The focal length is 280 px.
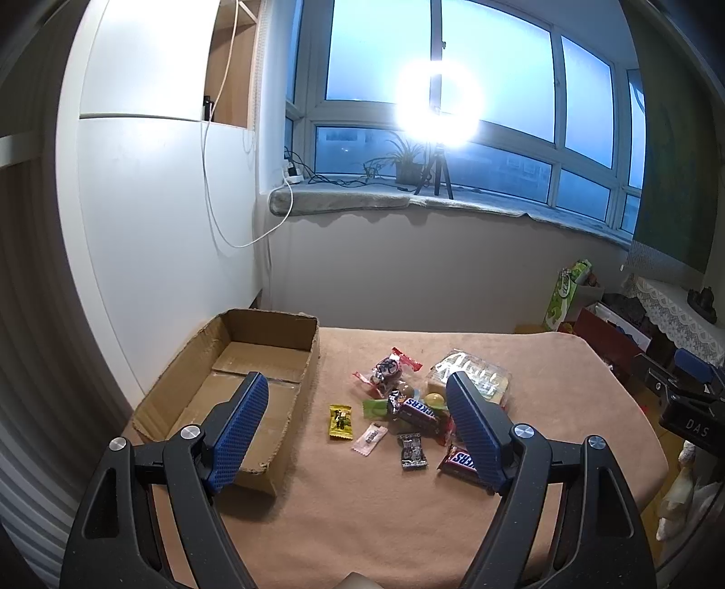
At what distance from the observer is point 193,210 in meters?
0.45

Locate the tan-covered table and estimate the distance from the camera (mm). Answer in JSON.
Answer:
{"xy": [363, 521], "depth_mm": 205}

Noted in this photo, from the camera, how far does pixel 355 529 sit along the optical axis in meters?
0.20

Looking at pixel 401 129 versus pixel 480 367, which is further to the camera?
pixel 401 129

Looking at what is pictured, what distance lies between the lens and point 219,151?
0.51m

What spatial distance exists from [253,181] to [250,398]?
0.81 meters

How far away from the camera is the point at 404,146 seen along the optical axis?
127.4cm

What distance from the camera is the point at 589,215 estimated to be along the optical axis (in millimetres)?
1477

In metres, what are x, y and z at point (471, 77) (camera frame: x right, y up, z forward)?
(0.676, 1.329, 1.157)

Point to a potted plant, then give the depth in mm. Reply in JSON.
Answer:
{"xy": [405, 156], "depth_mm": 1244}

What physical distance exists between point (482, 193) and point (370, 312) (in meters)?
1.06

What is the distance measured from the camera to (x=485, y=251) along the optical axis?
33.63 inches

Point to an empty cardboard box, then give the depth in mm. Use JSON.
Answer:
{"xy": [236, 363], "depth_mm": 390}

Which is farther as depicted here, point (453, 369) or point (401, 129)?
point (401, 129)

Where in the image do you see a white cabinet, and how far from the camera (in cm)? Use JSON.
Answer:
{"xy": [150, 227], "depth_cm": 33.1}

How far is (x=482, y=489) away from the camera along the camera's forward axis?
230 mm

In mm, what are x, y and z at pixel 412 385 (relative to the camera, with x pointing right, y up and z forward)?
(78, -121, 381)

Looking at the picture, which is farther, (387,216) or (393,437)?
(387,216)

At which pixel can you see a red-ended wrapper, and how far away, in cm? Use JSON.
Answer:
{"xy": [389, 366], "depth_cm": 38.0}

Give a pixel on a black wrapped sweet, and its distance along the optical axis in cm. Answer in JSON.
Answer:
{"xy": [412, 451], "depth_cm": 27.6}

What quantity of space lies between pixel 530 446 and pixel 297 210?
838mm

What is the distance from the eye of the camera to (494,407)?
0.288ft

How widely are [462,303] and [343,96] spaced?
1258 mm
